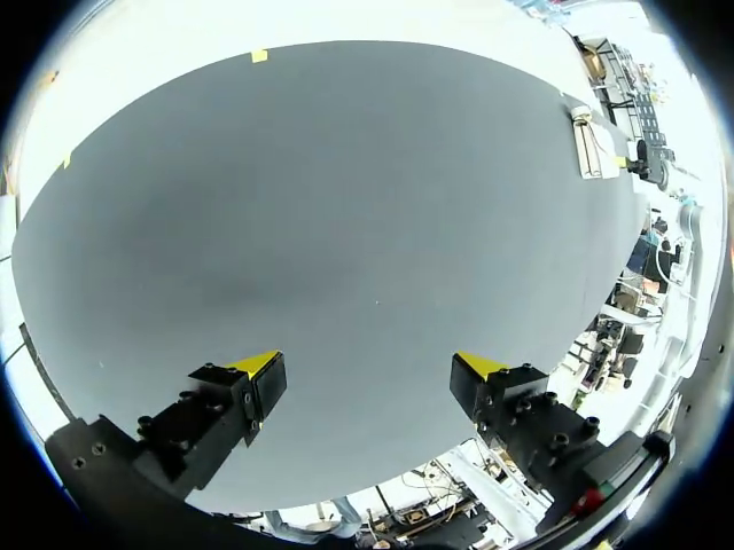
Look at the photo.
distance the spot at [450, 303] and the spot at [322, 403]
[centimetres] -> About 20 cm.
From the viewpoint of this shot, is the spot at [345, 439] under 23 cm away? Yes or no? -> no
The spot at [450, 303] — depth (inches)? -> 11 in, roughly.
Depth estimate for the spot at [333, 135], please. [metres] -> The spot at [333, 135] sits about 0.20 m away.
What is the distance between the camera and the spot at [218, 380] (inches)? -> Maybe 3 in.
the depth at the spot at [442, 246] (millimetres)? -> 261 mm.
